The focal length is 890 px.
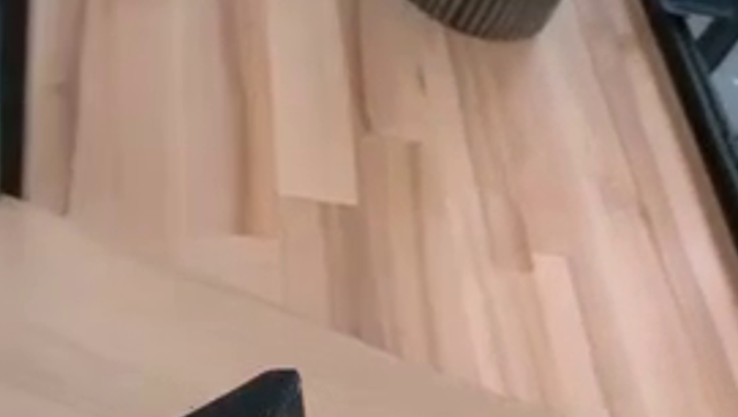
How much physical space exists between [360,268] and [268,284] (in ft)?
0.156

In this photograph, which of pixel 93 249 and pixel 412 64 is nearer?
pixel 93 249

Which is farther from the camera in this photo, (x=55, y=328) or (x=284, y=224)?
(x=284, y=224)

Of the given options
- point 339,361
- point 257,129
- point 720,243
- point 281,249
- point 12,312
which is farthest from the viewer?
point 720,243

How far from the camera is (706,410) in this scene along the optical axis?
45.4 cm

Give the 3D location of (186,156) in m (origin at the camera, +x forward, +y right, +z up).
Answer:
(0.450, -0.085, 0.024)

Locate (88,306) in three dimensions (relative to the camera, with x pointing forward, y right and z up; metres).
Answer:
(0.339, -0.099, -0.036)

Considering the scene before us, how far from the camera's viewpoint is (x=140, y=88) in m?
0.467

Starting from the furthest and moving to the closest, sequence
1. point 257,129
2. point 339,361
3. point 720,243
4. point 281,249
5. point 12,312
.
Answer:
1. point 720,243
2. point 257,129
3. point 281,249
4. point 339,361
5. point 12,312

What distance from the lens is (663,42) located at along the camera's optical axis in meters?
0.645

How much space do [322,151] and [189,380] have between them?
0.582ft

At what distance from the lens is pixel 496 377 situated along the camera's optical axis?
0.426m

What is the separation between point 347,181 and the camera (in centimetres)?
47.2

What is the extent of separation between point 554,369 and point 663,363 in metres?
0.072

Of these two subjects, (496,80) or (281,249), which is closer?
(281,249)

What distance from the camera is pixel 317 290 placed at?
425mm

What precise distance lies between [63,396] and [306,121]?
21.7 centimetres

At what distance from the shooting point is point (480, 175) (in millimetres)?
506

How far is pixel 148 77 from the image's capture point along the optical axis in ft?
1.551

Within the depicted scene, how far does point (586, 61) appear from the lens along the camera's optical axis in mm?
607

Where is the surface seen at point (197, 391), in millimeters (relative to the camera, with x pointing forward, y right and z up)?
(331, -60, -67)

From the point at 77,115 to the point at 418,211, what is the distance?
0.170 meters

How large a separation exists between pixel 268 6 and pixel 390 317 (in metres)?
0.210
